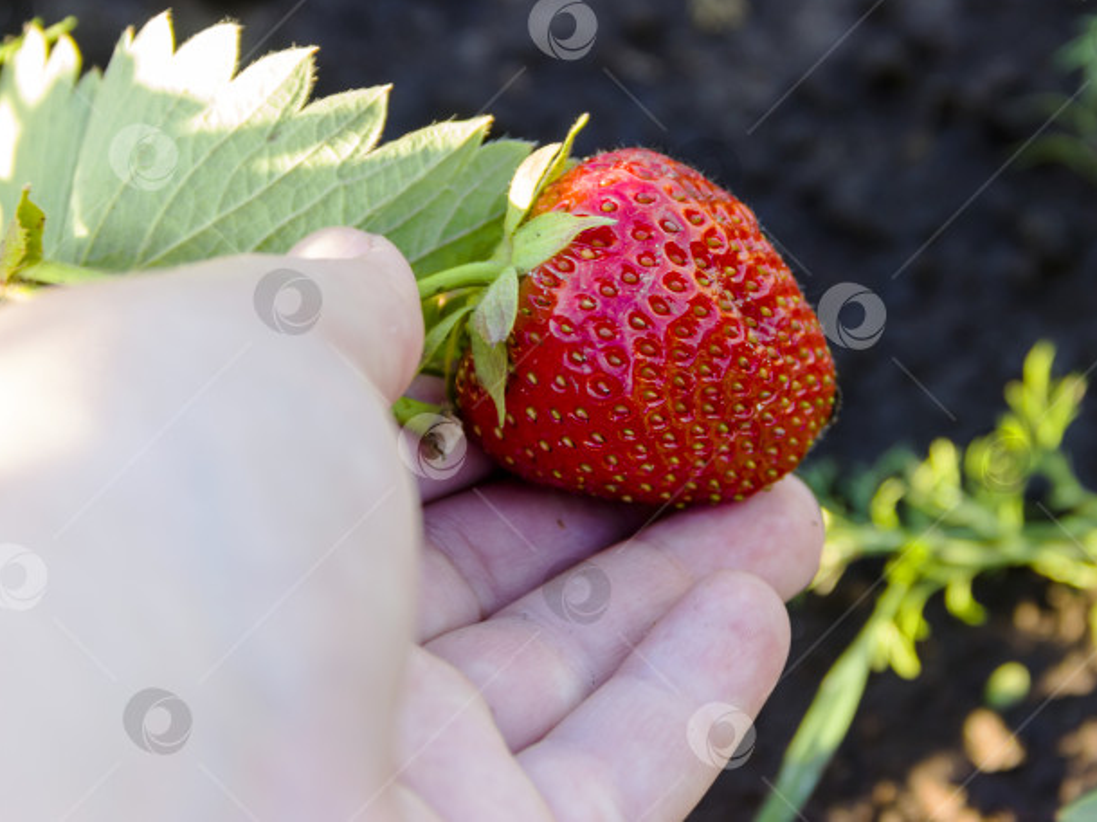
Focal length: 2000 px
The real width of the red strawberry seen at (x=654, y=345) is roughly 39 mm.
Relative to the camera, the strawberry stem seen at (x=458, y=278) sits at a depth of 219 mm.
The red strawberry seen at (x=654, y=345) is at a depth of 224 mm.
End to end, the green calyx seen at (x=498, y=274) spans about 34 mm.
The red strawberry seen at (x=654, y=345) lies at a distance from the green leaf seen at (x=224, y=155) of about 53 mm.
